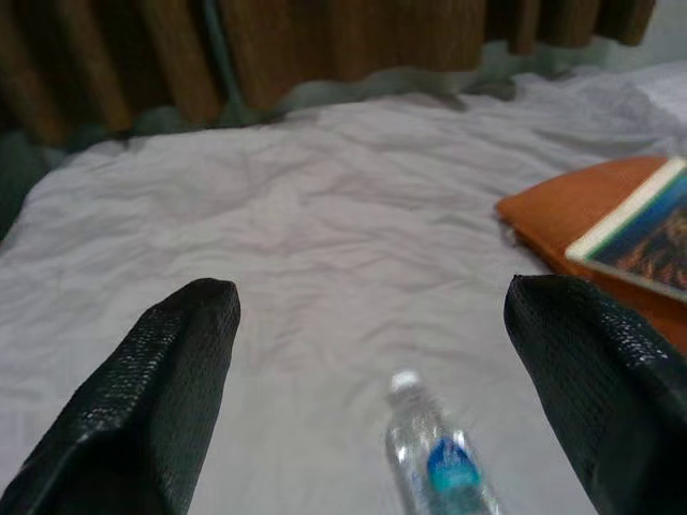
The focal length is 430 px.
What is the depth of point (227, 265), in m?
0.579
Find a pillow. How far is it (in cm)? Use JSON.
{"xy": [550, 215], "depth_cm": 51.7}
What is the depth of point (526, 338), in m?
0.094
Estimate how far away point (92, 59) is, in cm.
71.0
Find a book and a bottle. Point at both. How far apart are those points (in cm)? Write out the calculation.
Book: pixel (638, 241), depth ≈ 39.4 cm
Bottle: pixel (440, 480), depth ≈ 31.5 cm
Offset in the image plane ≈ 26.6 cm
Depth offset = 39.4 - 31.5 = 7.9 cm
Total distance = sqrt(offset in the image plane^2 + depth offset^2) = sqrt(26.6^2 + 7.9^2) = 27.7 cm
